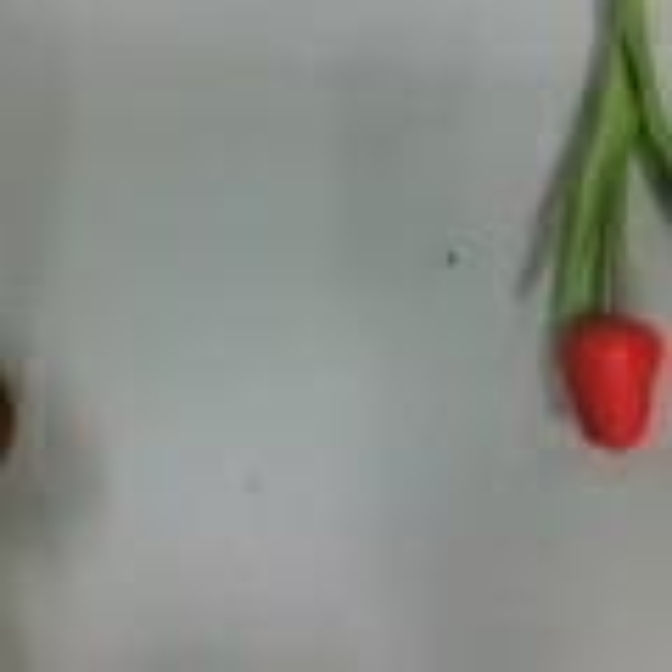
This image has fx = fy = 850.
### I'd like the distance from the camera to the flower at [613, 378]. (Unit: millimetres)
281 millimetres

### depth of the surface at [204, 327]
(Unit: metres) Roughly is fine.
0.31 metres

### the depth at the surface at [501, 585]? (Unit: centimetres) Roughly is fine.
36 centimetres

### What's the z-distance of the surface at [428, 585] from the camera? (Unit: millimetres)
358 millimetres

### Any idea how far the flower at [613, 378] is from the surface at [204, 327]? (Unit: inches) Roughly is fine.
6 inches

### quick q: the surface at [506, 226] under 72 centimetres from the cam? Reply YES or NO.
YES

